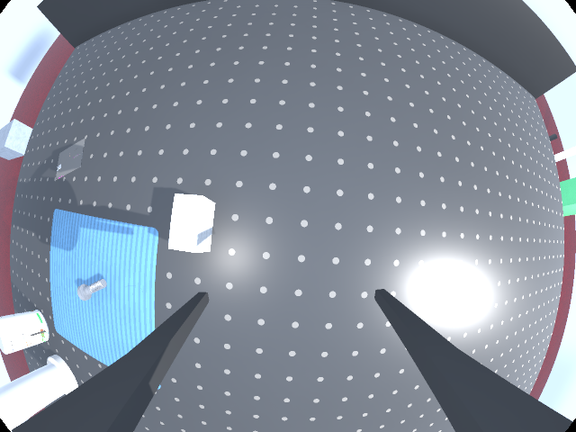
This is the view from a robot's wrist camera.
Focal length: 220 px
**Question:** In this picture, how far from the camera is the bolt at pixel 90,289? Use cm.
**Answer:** 19.6 centimeters

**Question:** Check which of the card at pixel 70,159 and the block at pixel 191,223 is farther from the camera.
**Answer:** the card

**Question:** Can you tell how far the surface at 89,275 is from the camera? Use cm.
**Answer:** 21.4 centimeters

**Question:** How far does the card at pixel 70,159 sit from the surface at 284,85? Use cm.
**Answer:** 37.7 centimeters

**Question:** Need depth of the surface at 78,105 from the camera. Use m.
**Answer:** 0.249 meters

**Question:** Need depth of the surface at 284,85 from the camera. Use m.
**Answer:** 0.251 meters

